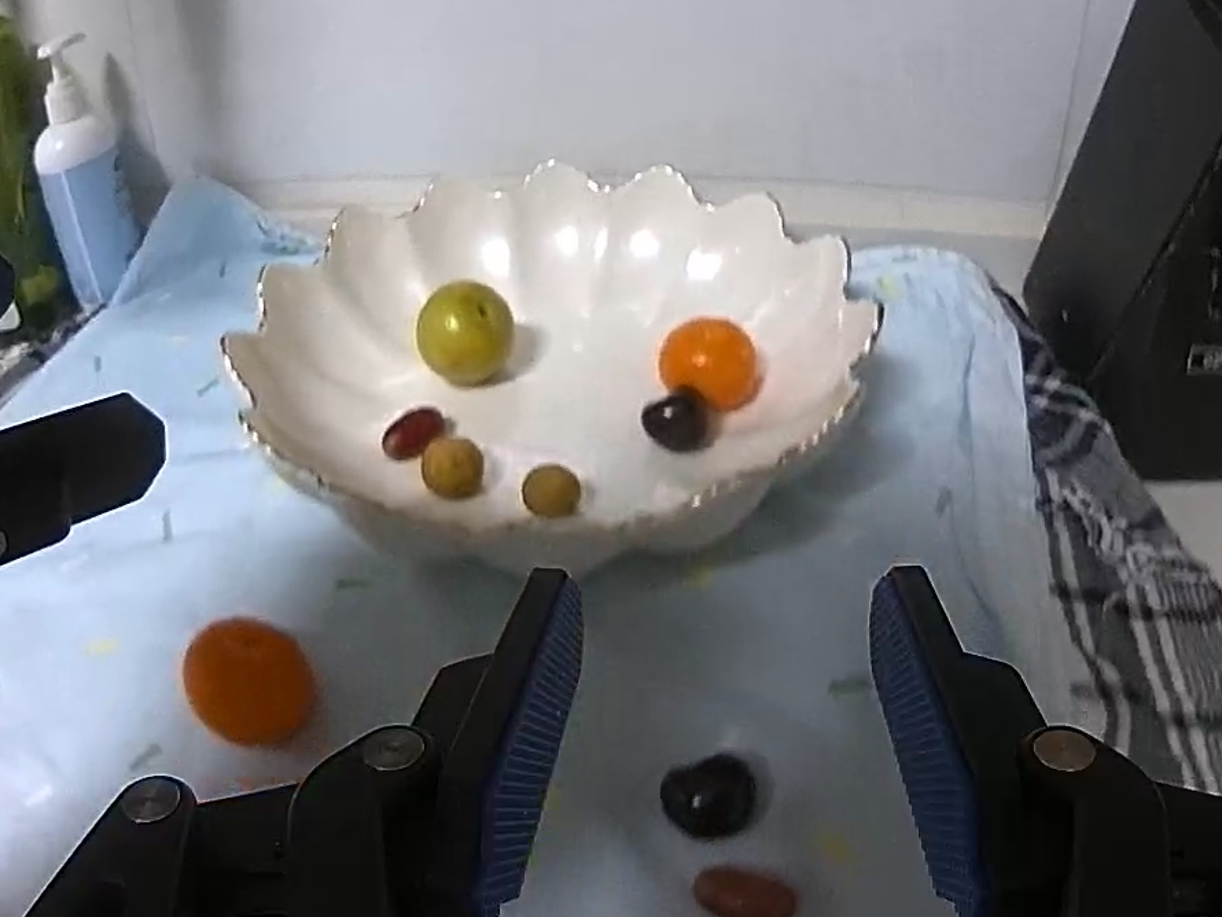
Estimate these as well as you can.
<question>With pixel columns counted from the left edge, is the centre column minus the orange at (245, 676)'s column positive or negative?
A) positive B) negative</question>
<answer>A</answer>
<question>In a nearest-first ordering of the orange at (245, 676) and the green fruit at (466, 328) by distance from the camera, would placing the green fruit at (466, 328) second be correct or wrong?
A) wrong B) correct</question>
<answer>B</answer>
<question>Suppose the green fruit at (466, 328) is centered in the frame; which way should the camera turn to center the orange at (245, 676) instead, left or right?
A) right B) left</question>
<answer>B</answer>
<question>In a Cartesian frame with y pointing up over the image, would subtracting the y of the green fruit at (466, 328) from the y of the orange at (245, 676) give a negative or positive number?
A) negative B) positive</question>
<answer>A</answer>
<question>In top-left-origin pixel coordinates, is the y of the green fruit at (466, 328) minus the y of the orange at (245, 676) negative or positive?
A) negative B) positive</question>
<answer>A</answer>
